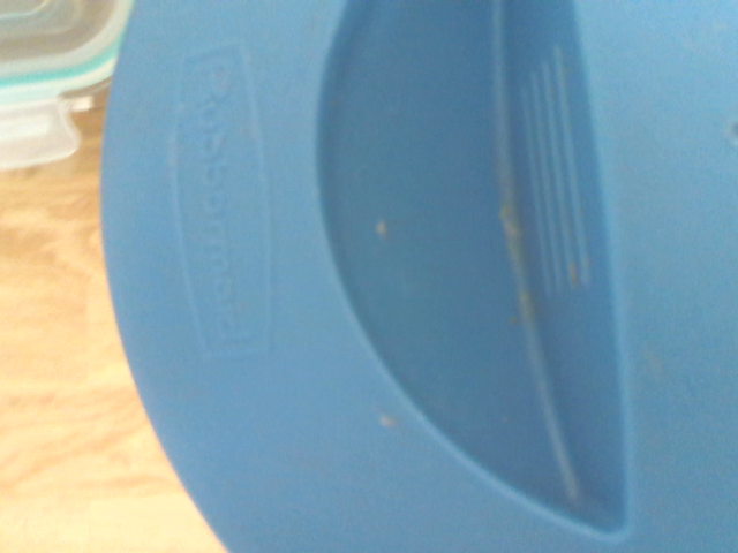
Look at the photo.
The 3D distance between the spot at 68,358 and the spot at 92,460 comes to 4.8 centimetres.
The picture puts the spot at 68,358 at a depth of 32.6 centimetres.
The spot at 25,205 lies at roughly 33.1 centimetres from the camera.
